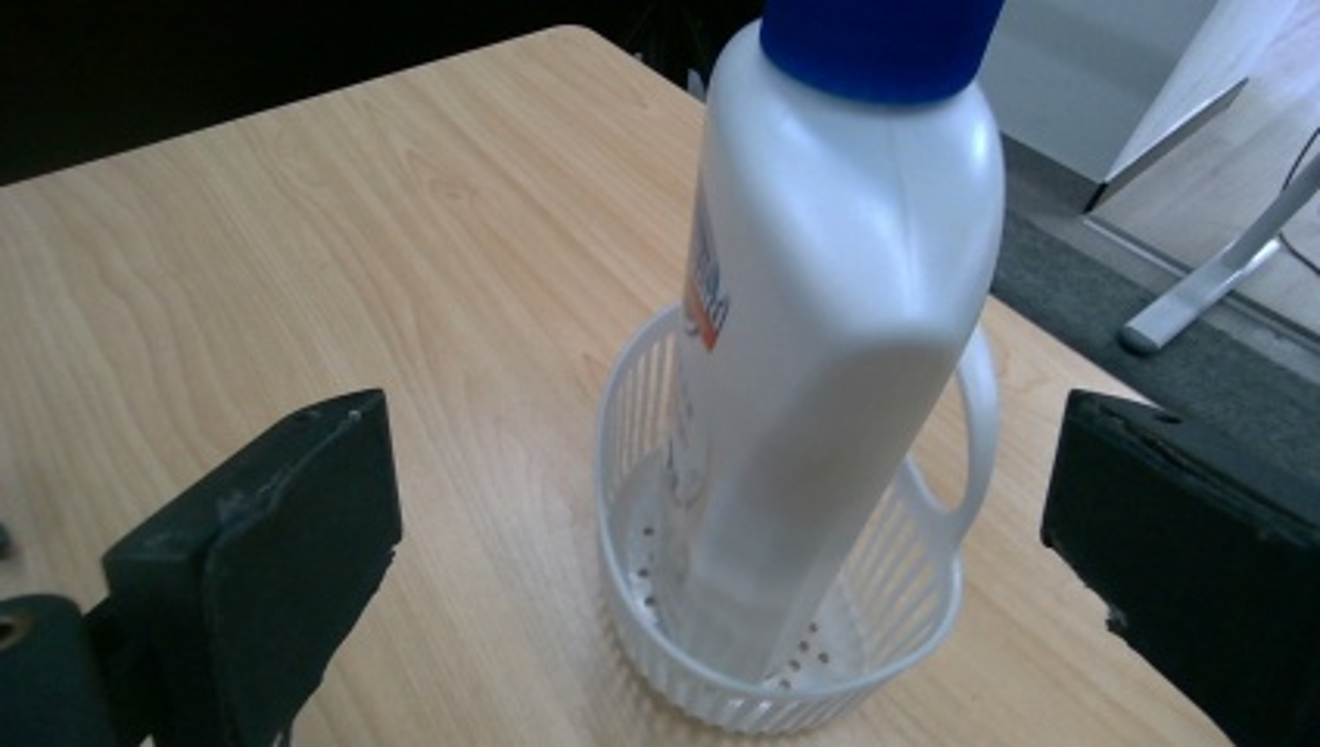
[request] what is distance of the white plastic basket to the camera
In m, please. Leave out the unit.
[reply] 0.212
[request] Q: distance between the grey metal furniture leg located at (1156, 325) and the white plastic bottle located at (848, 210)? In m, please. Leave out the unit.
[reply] 1.340
